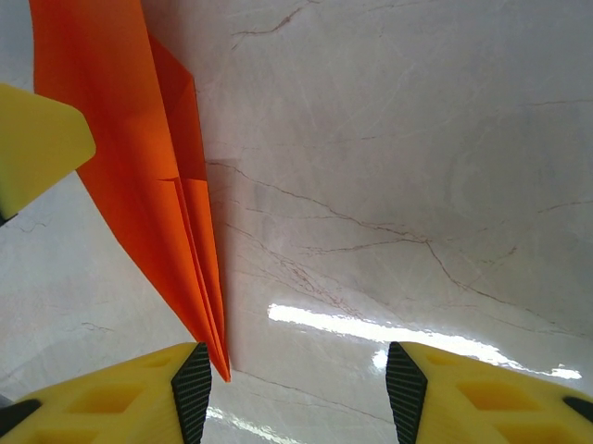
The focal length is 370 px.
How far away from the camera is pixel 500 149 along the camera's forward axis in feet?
0.333

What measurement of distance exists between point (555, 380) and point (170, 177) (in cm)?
14.7

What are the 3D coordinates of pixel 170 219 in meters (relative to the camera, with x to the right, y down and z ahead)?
(-0.051, -0.002, 0.152)

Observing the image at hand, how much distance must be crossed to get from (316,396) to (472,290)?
7.6 centimetres

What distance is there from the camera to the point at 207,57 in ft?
0.476

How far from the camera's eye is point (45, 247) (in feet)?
0.764

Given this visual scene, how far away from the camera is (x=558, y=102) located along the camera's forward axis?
9.3 centimetres

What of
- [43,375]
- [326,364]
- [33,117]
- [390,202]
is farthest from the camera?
[43,375]

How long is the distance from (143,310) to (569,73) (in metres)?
0.200

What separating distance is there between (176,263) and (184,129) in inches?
2.26

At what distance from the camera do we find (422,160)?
4.42 inches

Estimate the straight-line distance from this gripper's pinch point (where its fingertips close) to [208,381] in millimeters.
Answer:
23

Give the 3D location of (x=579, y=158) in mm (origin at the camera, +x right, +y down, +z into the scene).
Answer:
(74, -17, 93)

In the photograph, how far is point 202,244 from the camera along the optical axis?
0.151m

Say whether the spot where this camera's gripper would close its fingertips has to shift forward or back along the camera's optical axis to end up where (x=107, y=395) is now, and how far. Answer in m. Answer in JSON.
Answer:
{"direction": "back", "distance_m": 0.023}

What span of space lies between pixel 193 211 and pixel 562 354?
0.436 ft

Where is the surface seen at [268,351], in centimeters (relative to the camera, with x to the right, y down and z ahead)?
(-1.0, 5.5, 15.6)

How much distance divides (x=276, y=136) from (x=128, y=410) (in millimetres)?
101

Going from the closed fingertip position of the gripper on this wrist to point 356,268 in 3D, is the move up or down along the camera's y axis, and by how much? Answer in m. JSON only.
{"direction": "up", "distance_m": 0.019}

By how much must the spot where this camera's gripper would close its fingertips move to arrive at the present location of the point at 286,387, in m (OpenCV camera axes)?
(-0.004, 0.035, 0.061)

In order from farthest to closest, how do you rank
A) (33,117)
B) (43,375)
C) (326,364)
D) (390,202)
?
(43,375) > (326,364) > (390,202) > (33,117)

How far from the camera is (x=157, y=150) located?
14.5 centimetres

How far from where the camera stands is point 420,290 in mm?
119

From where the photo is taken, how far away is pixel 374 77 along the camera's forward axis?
0.377 ft

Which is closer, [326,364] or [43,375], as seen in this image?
[326,364]

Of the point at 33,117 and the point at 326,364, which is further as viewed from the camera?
the point at 326,364

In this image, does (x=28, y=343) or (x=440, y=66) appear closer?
(x=440, y=66)
